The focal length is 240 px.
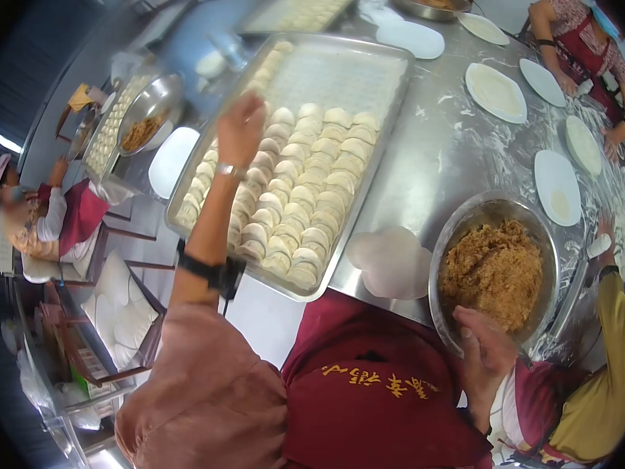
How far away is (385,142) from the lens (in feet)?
1.303

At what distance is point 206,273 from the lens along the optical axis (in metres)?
0.287

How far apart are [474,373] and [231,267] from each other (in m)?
0.354

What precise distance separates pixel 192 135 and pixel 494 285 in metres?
0.729

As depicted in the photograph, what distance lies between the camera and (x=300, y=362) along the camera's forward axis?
37.7 centimetres

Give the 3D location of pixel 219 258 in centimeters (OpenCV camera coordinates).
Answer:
(-12.5, 3.2, 30.6)

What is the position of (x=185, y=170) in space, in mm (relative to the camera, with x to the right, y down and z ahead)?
(-287, -142, 475)

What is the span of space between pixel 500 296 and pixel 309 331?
0.373 meters

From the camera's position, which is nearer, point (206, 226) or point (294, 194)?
point (206, 226)

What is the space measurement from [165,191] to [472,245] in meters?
0.691

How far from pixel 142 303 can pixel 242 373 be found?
0.715 meters

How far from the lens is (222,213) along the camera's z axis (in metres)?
0.303

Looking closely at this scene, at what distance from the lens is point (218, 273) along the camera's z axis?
0.300 meters

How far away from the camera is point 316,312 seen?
49.5cm

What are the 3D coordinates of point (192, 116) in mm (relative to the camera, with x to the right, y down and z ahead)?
(-328, -320, 540)

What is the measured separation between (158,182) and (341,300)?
0.544 meters

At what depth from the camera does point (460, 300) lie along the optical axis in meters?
0.348

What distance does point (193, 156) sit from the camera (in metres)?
0.480

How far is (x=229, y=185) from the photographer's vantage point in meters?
0.293

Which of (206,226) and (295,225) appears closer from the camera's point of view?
(206,226)
